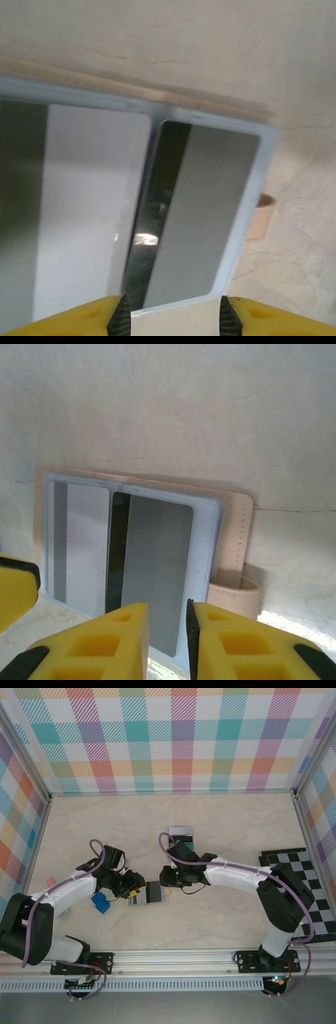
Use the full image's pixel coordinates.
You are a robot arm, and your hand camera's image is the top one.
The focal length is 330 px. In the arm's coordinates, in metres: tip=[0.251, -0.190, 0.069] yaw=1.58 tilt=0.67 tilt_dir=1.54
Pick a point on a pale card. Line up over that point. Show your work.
Pale card: pixel (86, 214)
Going straight down, the gripper lands at: (105, 244)
Gap right in the picture ~ -0.005 m
Gap up in the picture ~ 0.016 m
Picture right, in the arm's axes = (cos(yaw), sin(yaw)) = (cos(1.58), sin(1.58)) = (-0.009, 1.000)
Picture up, in the arm's axes = (-sin(yaw), cos(yaw)) = (-1.000, -0.009)
Move = gap right * picture right + gap up * picture up = -0.005 * (-0.009, 1.000) + 0.016 * (-1.000, -0.009) = (-0.016, -0.005) m
Target = tip + move = (0.251, -0.190) + (-0.016, -0.005) = (0.235, -0.195) m
Distance to move = sqrt((-0.016)**2 + (-0.005)**2) = 0.017 m
Lined up before moving (within 0.02 m)? 0.017 < 0.02, so yes
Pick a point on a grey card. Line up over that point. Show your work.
Grey card: pixel (206, 214)
Going straight down, the gripper lands at: (105, 244)
Gap right in the picture ~ 0.050 m
Gap up in the picture ~ -0.004 m
Picture right, in the arm's axes = (cos(yaw), sin(yaw)) = (cos(1.58), sin(1.58)) = (-0.009, 1.000)
Picture up, in the arm's axes = (-sin(yaw), cos(yaw)) = (-1.000, -0.009)
Move = gap right * picture right + gap up * picture up = 0.050 * (-0.009, 1.000) + (-0.004) * (-1.000, -0.009) = (0.004, 0.050) m
Target = tip + move = (0.251, -0.190) + (0.004, 0.050) = (0.255, -0.140) m
Distance to move = sqrt(0.004**2 + 0.050**2) = 0.050 m
Lined up before moving (within 0.02 m)? 0.050 >= 0.02, so no
